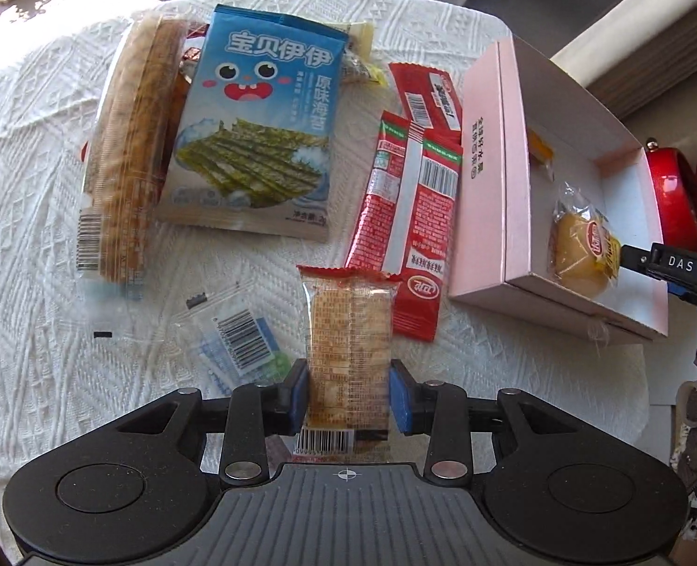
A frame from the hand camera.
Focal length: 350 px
Can the camera see the blue seaweed bag right now?
Answer:
Yes.
Tell me if the surface at column 411, row 25 is nearer to the camera than 59 centimetres.
Answer:
Yes.
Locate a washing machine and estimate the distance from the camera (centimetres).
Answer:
Not in frame.
Point to an open pink box, then give the depth in centimetres.
Answer:
column 485, row 163, 19.8 centimetres
